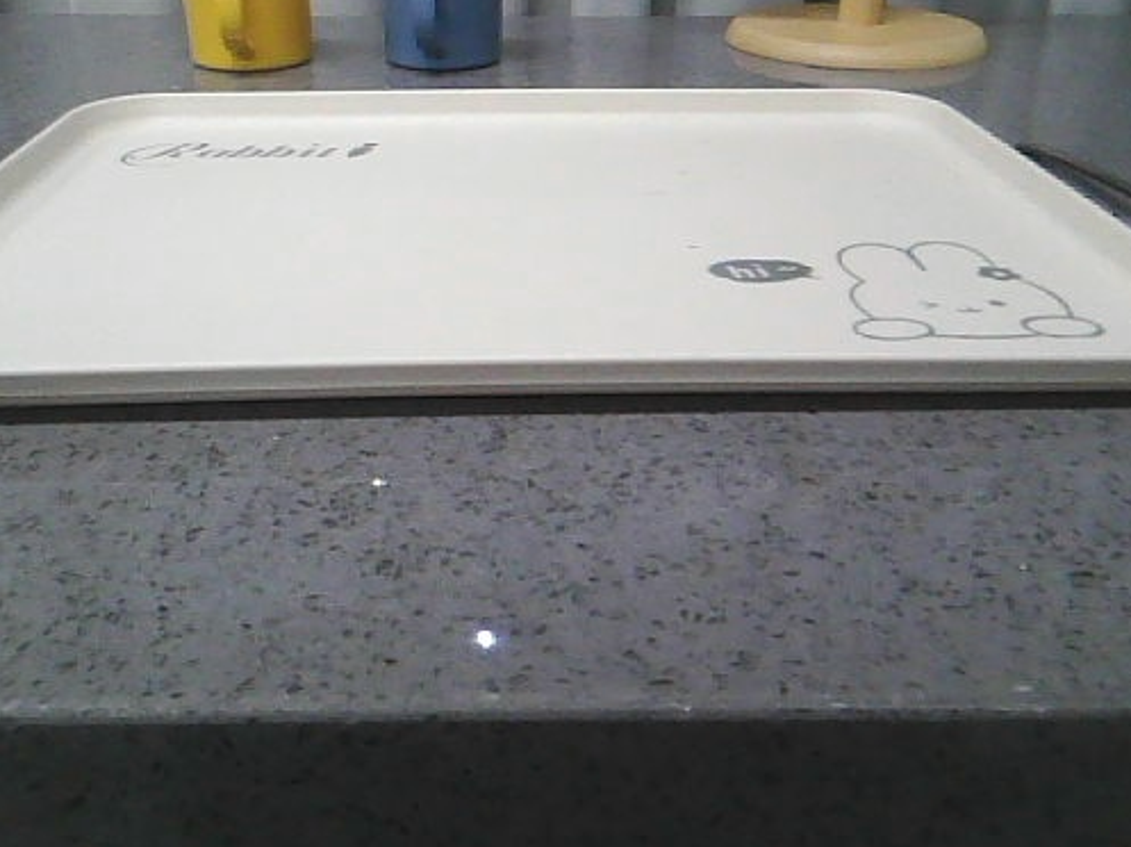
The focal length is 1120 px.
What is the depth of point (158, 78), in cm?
79.4
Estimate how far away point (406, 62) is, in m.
0.617
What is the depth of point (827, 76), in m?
0.623
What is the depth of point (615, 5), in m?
0.771
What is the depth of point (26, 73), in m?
0.867
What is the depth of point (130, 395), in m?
0.267
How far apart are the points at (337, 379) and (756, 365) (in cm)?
10.0
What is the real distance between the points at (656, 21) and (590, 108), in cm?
36.3
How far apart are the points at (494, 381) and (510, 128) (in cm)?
25.6
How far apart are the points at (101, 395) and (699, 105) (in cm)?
32.1
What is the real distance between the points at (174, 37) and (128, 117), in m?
0.312
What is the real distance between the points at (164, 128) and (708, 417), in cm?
32.5
